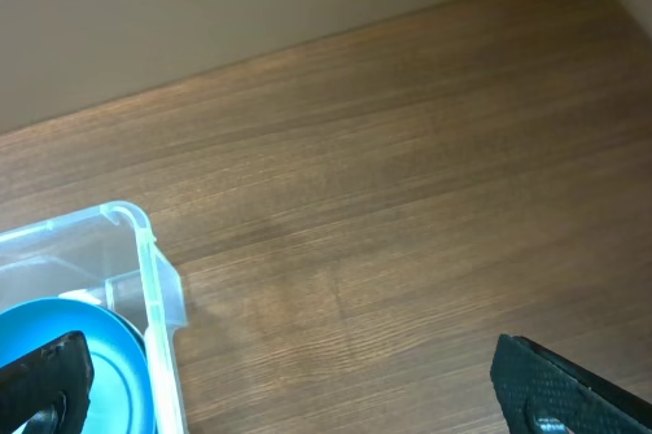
Q: Do you know how far the fingertips are from the blue bowl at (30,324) (inches)? A rough figure will do. Don't use digits.
A: fifteen inches
Q: Looking at the image, how far left or right of the fingertips is the container at (86,257) (inches)? A rough figure will do. Don't use digits.
A: left by eight inches
Q: How far to go forward till I'm level with the container at (86,257) (inches)? A rough figure will do. Don't use digits.
A: ten inches
